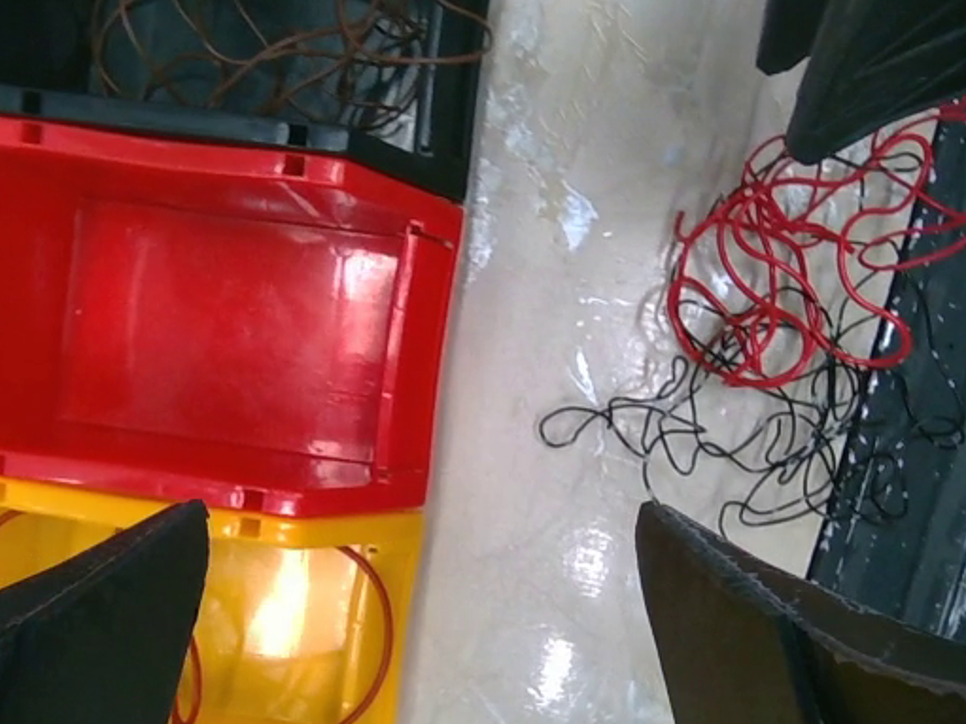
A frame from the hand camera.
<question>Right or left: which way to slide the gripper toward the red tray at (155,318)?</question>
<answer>Left</answer>
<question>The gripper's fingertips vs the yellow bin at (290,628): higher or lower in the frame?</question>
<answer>Higher</answer>
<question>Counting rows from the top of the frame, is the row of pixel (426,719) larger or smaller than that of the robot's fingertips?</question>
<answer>Larger</answer>
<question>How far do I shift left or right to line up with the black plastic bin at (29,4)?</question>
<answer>14.9 centimetres left</answer>
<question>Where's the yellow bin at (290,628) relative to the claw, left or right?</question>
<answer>Left</answer>
